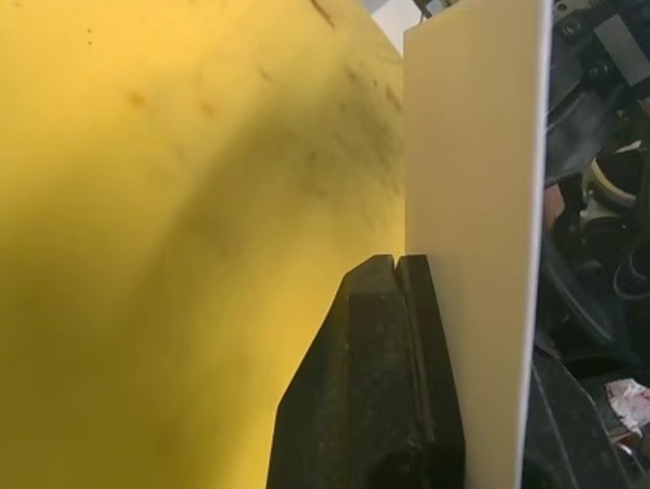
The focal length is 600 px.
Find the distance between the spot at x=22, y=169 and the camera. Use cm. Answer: Maybe 14.5 cm.
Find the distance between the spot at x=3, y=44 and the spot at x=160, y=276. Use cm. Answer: approx 7.3 cm
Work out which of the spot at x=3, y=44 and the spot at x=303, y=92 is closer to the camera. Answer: The spot at x=3, y=44 sits closer.
